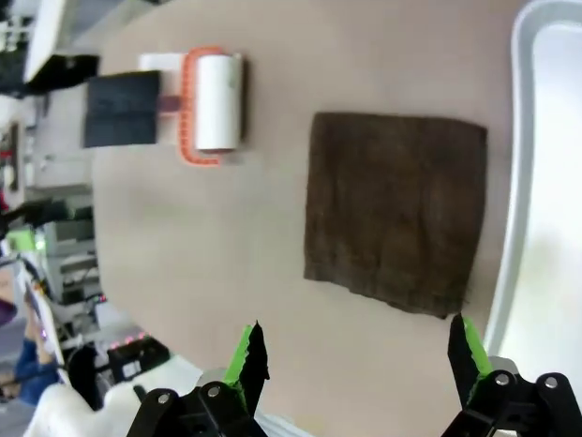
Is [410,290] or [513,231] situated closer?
[513,231]

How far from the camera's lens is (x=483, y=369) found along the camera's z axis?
0.08 metres

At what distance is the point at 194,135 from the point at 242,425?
1.050 feet

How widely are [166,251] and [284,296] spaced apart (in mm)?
234

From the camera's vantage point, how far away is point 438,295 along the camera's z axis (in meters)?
0.26

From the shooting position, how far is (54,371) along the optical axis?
162.9 cm

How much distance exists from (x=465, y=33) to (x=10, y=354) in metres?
5.37

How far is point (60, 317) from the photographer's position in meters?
1.75

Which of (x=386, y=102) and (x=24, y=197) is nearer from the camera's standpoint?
(x=386, y=102)

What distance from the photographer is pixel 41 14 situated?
115.7 centimetres

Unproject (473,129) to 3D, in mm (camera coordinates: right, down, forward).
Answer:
(139, -69, 230)

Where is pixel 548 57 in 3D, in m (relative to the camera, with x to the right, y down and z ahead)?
(0.198, -0.126, 0.188)

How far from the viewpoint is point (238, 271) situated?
41.0cm

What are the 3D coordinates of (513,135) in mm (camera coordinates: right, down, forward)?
(169, -64, 217)

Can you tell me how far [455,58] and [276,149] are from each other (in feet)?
0.65

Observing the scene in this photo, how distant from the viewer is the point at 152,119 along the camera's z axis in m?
0.33

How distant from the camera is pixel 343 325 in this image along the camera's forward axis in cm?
32.8

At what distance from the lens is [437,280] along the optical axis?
0.26 metres

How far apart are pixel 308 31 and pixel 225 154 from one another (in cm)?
17.4

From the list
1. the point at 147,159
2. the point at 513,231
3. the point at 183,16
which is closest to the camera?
the point at 513,231

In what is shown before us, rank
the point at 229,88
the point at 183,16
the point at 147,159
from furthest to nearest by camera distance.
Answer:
the point at 147,159 > the point at 183,16 > the point at 229,88

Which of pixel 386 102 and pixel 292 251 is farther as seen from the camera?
pixel 292 251

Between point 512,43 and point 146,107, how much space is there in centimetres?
34.1
